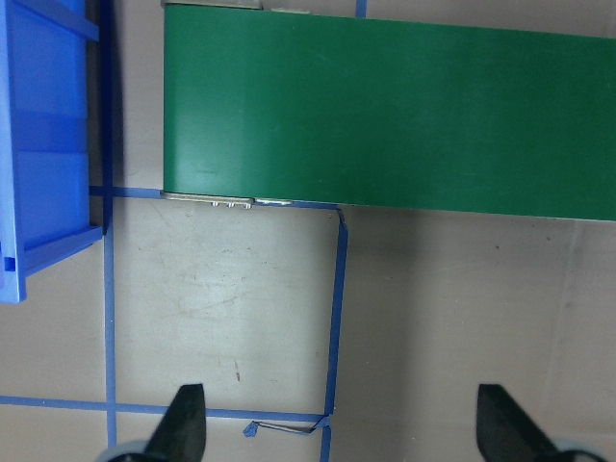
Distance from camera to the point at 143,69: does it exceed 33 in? No
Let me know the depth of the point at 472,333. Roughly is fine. Around 48 cm
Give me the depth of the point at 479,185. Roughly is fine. Around 39 cm
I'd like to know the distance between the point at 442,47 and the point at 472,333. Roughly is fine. Around 29 cm
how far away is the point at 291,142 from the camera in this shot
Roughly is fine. Around 38 cm
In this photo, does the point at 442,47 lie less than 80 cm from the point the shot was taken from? Yes
